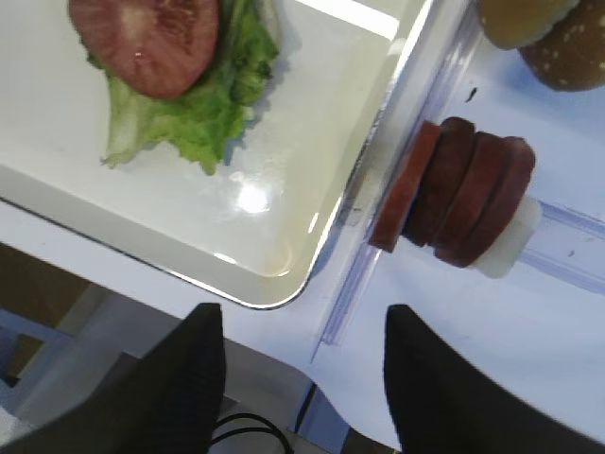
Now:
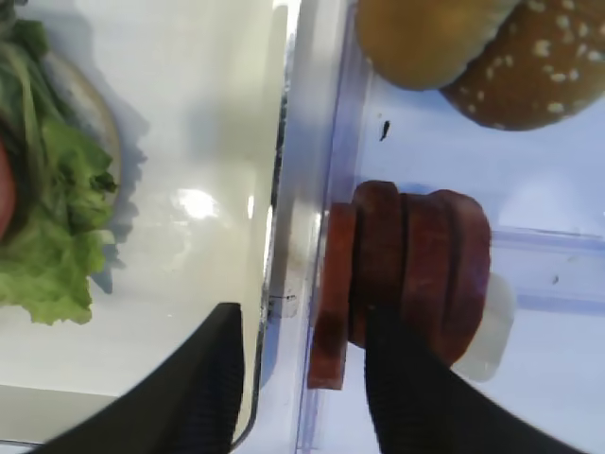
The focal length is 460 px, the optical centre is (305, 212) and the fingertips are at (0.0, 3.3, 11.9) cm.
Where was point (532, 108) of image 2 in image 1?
[590, 65]
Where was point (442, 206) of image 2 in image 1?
[504, 140]
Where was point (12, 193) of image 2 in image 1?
[212, 52]
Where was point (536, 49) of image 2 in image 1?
[601, 21]
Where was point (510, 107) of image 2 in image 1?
[575, 64]
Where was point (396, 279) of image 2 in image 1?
[458, 177]
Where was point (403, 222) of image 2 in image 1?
[473, 142]
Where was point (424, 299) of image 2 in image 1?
[474, 192]
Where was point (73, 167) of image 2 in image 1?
[252, 51]
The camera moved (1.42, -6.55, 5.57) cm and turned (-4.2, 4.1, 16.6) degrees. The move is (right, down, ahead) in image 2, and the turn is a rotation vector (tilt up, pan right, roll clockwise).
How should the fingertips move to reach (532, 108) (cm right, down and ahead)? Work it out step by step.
In image 1: (590, 65)
Lens distortion: small
Corrected for the turn = (590, 65) rotated by (4.2, -4.1, -16.6) degrees = (498, -38)
Disparity in y = -38 − 108 = -146 px
Pixels from centre = -38 − 212 = -250 px
Depth = (focal length × move down − pixels from centre × move ahead) / disparity = (460 × (-6.55) − (-250) × 5.57) / (-146) = (-3013 − (-1392.5)) / (-146) = -1620.5 / (-146) = 11.1 cm
Right of the camera = (x − centre x) × depth / focal length = (532 − 305) × 11.1 / 460 = 5.5 cm
Down from the camera = (y − centre y) × depth / focal length = (108 − 212) × 11.1 / 460 = -2.5 cm
From the fingertips = (right, down, depth) − fingertips = (5.5, -2.5, 11.1) − (0.0, 3.3, 11.9) = (5.5, -5.8, -0.8) cm
Between the fingers? no
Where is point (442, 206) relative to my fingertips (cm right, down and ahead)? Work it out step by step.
In image 1: (504, 140)
Lens distortion: small
Corrected for the turn = (504, 140) rotated by (4.2, -4.1, -16.6) degrees = (437, 59)
Disparity in y = 59 − 206 = -147 px
Pixels from centre = 59 − 212 = -153 px
Depth = (focal length × move down − pixels from centre × move ahead) / disparity = (460 × (-6.55) − (-153) × 5.57) / (-147) = (-3013 − (-852.21)) / (-147) = -2160.79 / (-147) = 14.7 cm
Right of the camera = (x − centre x) × depth / focal length = (442 − 305) × 14.7 / 460 = 4.4 cm
Down from the camera = (y − centre y) × depth / focal length = (206 − 212) × 14.7 / 460 = -0.2 cm
From the fingertips = (right, down, depth) − fingertips = (4.4, -0.2, 14.7) − (0.0, 3.3, 11.9) = (4.4, -3.5, 2.8) cm
Between the fingers? no
